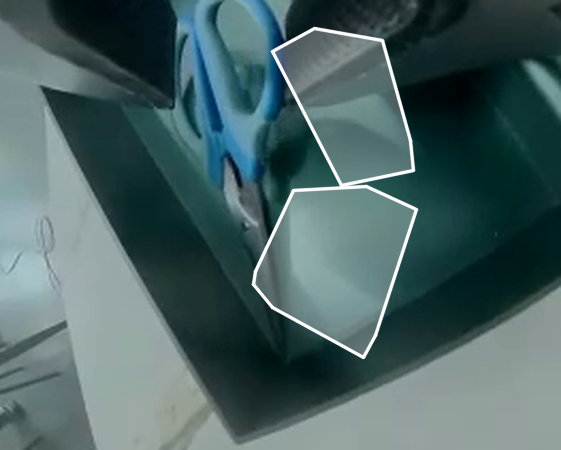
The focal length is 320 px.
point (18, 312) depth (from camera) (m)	1.58
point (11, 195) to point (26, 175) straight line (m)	0.23
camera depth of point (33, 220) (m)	1.44
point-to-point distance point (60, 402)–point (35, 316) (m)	0.53
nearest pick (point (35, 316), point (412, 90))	point (412, 90)
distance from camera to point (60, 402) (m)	1.38
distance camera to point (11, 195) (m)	1.52
